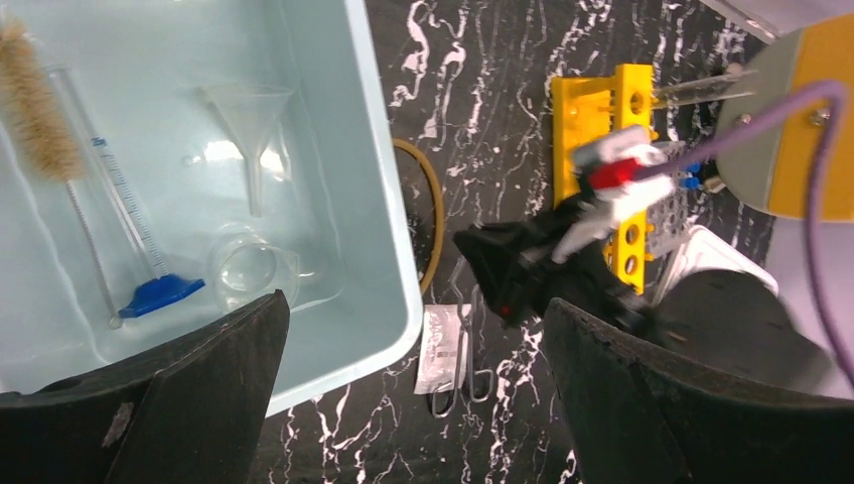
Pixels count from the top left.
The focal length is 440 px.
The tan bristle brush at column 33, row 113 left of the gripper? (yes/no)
yes
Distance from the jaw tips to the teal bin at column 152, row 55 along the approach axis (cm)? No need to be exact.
22 cm
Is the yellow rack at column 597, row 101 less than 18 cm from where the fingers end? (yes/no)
no
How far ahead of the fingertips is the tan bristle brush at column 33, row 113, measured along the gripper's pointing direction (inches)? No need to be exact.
6 in
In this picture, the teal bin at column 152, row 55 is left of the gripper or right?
left
